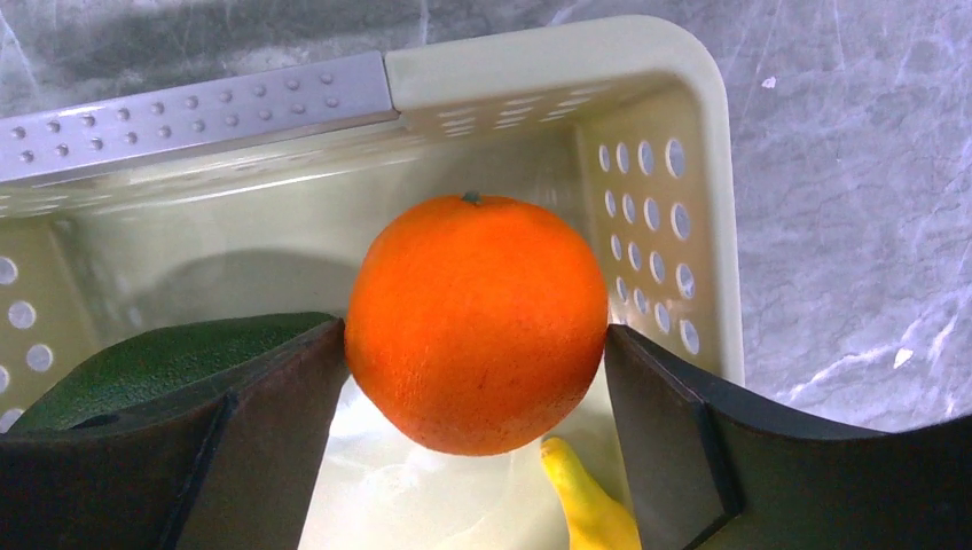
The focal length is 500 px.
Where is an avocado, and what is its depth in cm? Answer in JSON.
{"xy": [166, 358], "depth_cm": 14.2}
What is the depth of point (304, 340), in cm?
12.4
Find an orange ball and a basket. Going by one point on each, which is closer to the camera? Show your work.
Orange ball: at (477, 329), depth: about 11.6 cm
Basket: at (201, 201), depth: about 17.3 cm
Comparison: 11.6 < 17.3
Closer to the camera: orange ball
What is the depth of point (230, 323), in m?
0.156
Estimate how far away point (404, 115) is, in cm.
10.1
